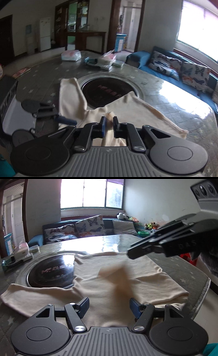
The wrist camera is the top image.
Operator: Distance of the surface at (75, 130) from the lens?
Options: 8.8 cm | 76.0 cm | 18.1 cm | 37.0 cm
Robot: 8.8 cm
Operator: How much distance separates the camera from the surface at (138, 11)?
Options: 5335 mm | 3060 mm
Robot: 3060 mm
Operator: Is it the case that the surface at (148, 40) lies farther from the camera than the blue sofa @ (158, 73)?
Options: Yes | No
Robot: Yes
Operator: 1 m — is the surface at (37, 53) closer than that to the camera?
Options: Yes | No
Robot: No
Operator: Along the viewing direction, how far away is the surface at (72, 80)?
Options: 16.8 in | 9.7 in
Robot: 16.8 in
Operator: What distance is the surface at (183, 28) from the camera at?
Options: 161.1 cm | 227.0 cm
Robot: 161.1 cm
